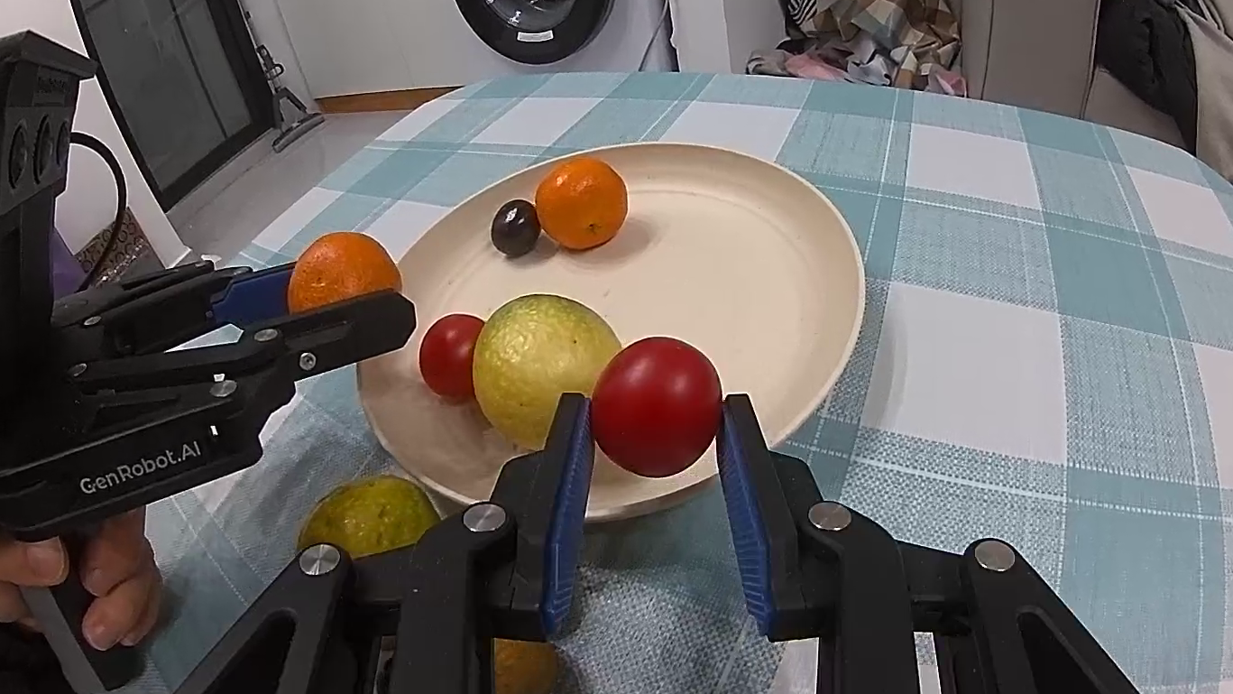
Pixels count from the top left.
breadth of the red tomato @ (659, 397) (centimetres): 2.7
range to the yellow-green fruit @ (544, 345) (centimetres): 15.2
the plate camera distance (centimetres): 23.7
